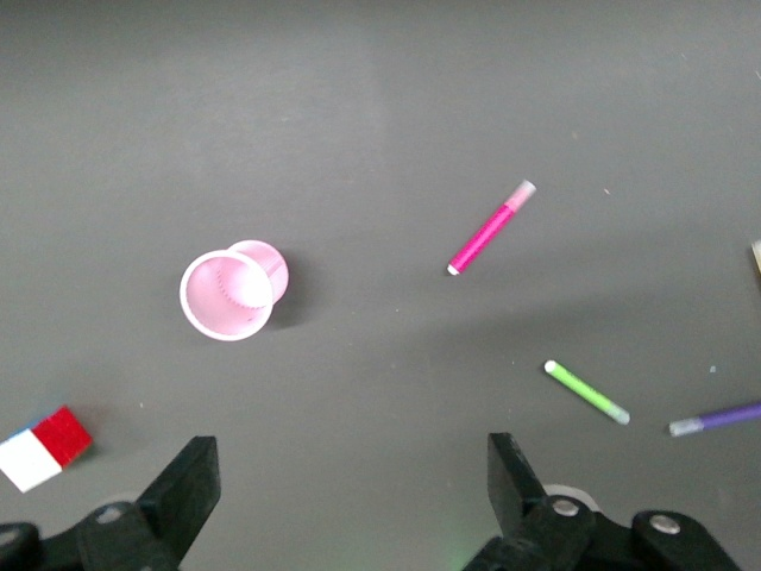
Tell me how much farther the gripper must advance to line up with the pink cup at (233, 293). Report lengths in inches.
15 inches
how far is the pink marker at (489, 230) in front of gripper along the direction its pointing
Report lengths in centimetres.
37 centimetres
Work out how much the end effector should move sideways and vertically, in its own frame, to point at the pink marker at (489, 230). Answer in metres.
Right: 0.13 metres, up: 0.10 metres
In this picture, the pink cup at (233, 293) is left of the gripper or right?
Left
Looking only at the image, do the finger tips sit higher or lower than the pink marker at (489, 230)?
Lower
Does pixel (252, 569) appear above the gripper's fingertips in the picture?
No
